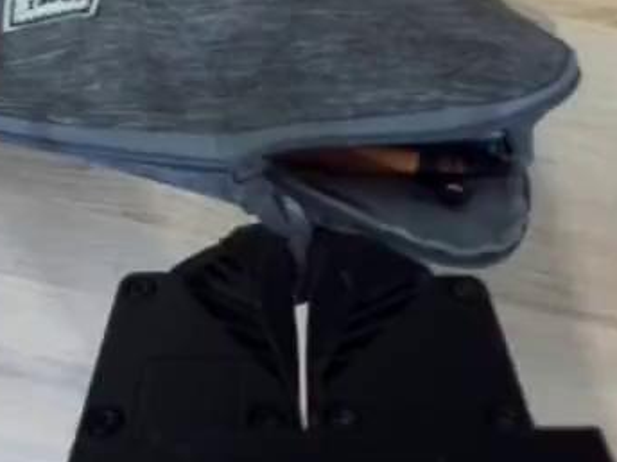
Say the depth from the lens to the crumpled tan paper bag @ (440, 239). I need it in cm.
I can't find the crumpled tan paper bag in this picture.

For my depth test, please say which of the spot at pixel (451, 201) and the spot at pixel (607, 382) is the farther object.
the spot at pixel (607, 382)

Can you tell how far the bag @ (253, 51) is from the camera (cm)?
22.1 cm

